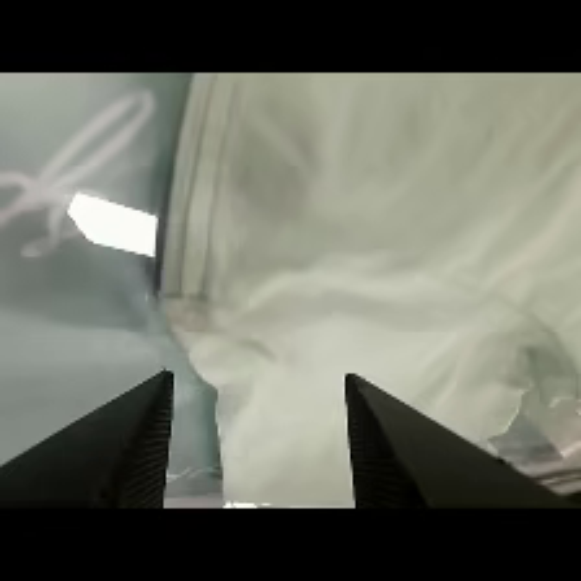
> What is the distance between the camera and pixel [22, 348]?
~17.2 centimeters
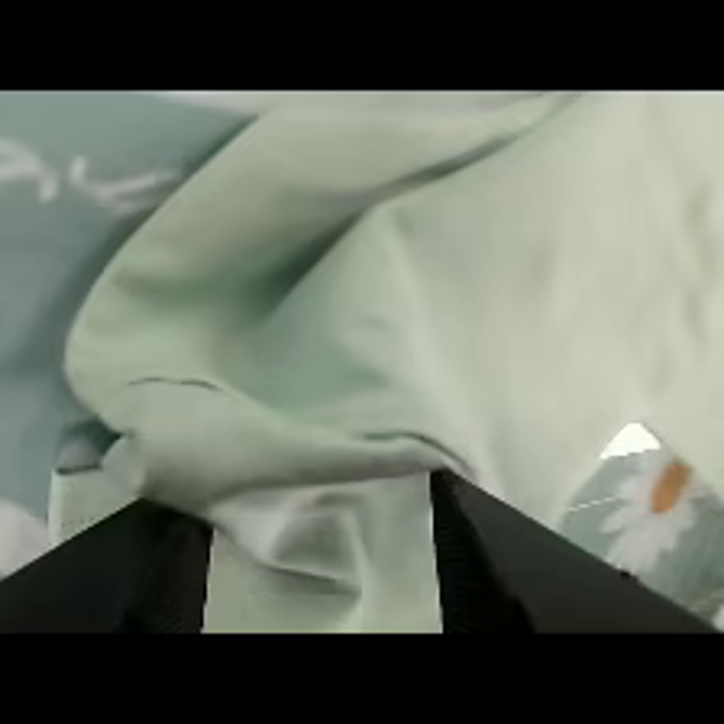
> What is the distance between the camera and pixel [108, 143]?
~16.0 centimeters
